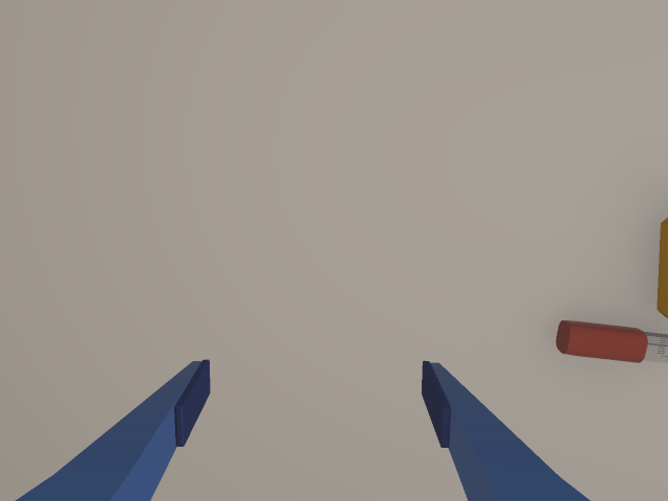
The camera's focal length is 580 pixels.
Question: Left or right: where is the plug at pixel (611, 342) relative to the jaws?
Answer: right

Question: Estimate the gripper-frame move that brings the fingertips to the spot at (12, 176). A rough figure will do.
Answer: left: 14 centimetres, then up: 5 centimetres, then forward: 10 centimetres

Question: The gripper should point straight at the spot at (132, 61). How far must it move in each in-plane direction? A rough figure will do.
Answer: left: 8 centimetres, then up: 10 centimetres

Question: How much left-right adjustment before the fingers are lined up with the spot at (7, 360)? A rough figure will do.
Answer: left: 15 centimetres

